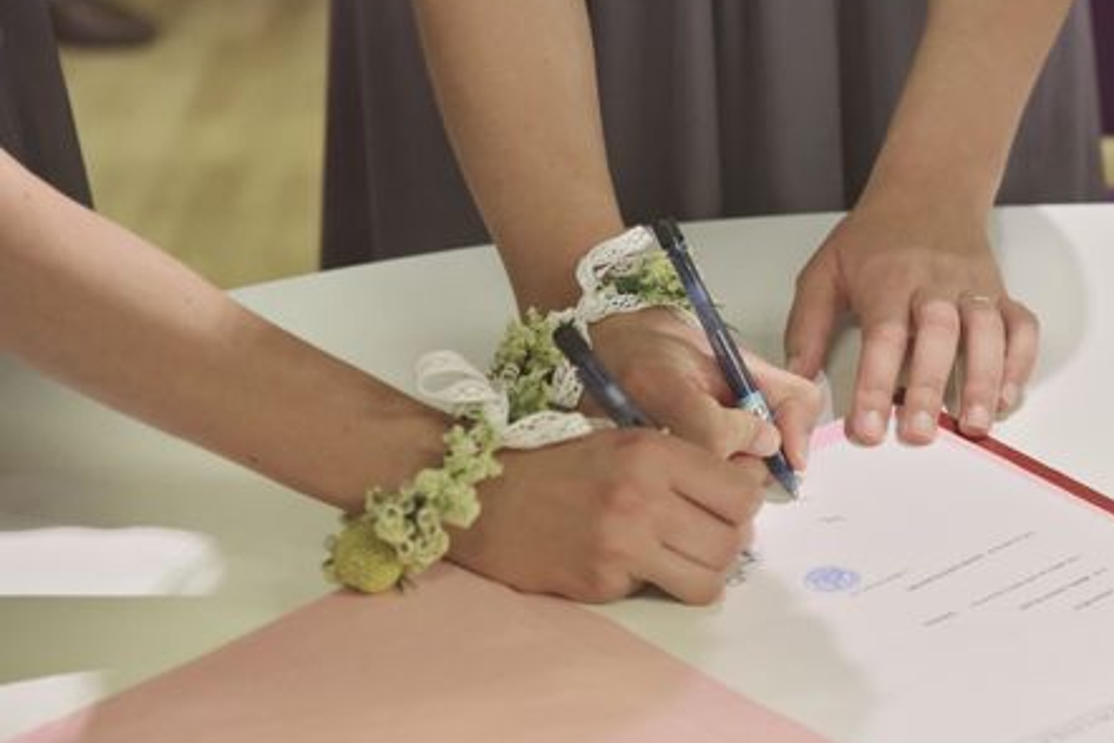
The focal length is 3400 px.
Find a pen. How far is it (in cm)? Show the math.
Location: (722, 343)
Opposite edges: (661, 220), (795, 497)
Size in pixels = √((795 − 661)² + (497 − 220)²) = 308 px
True size ≈ 12.5 cm
Depth = focal length × true size / size in pixels = 3400 × 12.5 / 308 = 138.0 cm
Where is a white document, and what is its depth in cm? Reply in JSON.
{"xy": [1014, 640], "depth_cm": 123.9}
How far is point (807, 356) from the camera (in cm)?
145.9
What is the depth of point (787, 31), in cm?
171.2
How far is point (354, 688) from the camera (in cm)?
122.6
